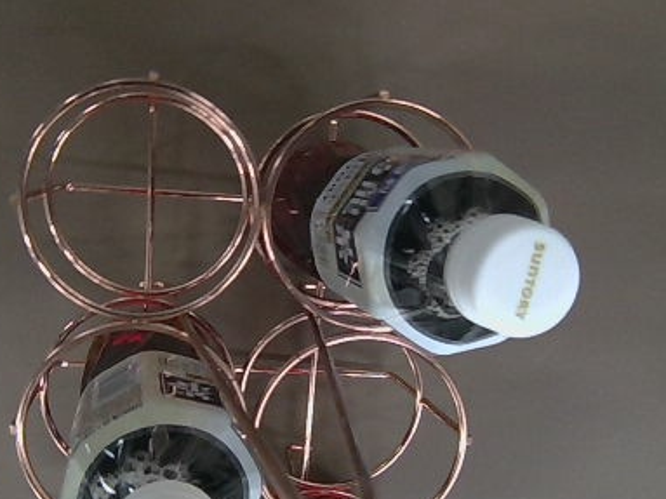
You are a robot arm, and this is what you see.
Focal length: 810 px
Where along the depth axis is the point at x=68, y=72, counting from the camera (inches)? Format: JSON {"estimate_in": 16.7}
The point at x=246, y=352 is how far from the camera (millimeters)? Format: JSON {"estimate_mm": 434}
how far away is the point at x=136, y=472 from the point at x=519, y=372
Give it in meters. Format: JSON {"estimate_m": 0.263}
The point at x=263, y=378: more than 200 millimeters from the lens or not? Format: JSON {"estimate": true}
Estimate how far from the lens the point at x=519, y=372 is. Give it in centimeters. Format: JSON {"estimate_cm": 44.5}
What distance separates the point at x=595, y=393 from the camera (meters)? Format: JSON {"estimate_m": 0.448}
